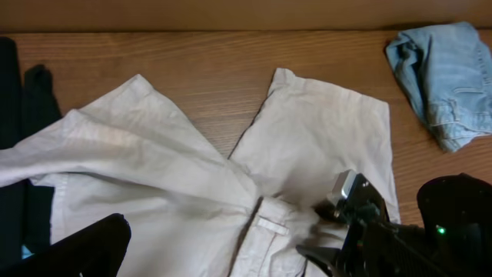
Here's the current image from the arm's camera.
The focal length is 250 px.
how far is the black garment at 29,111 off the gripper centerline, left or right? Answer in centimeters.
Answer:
31.8 centimeters to the left
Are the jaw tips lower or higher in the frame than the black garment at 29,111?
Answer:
lower
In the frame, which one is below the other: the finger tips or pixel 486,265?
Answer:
pixel 486,265
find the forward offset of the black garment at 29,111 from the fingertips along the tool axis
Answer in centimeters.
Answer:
27.0 centimeters
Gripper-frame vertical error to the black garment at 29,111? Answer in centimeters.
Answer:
5.0 centimeters down
